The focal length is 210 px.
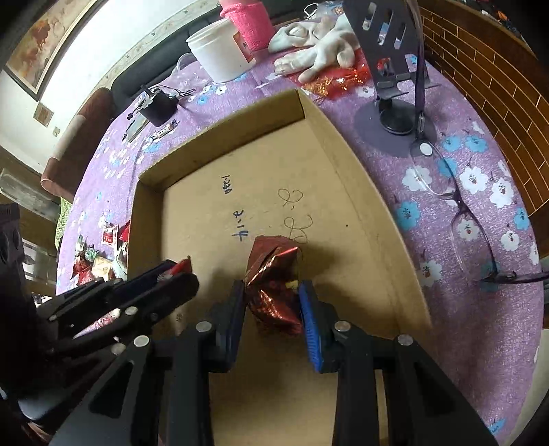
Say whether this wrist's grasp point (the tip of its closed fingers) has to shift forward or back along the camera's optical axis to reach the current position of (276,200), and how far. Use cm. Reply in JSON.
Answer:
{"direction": "forward", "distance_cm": 4.0}

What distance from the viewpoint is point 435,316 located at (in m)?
0.100

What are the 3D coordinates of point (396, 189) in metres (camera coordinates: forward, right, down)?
(0.140, 0.095, -0.032)

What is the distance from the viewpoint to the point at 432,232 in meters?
0.120

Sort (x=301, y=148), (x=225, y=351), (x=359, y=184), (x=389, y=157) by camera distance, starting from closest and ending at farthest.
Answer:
1. (x=225, y=351)
2. (x=359, y=184)
3. (x=389, y=157)
4. (x=301, y=148)

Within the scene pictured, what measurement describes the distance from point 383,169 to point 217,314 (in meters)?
0.156

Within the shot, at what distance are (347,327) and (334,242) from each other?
75 millimetres

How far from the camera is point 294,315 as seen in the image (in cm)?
10.3

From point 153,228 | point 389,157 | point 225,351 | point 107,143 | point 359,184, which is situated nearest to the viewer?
point 225,351

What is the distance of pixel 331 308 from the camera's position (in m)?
0.092

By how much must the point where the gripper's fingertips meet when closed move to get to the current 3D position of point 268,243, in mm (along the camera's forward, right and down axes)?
(1, -4, -29)

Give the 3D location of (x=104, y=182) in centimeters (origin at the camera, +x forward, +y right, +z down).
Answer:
(35.4, -38.2, -10.9)

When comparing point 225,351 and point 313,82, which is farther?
point 313,82

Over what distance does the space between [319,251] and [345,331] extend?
0.075 m

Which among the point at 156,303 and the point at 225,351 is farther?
the point at 156,303

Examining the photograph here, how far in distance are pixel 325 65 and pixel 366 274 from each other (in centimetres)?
24.6

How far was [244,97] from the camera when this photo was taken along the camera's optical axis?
241 millimetres

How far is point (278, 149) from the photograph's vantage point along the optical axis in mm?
189

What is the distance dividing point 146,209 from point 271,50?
12.89 inches

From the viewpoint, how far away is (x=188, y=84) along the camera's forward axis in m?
0.341

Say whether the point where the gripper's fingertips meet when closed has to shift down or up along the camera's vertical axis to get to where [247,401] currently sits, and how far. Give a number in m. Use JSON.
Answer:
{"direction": "down", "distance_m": 0.093}

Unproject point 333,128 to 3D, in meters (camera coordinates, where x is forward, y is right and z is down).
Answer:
(0.131, 0.042, -0.072)

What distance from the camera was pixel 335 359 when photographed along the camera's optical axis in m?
0.064

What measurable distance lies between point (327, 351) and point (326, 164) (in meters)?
0.143

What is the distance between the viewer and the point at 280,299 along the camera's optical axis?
0.109 meters

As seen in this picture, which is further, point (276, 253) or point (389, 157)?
point (389, 157)

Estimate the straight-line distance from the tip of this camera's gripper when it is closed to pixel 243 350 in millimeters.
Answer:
57
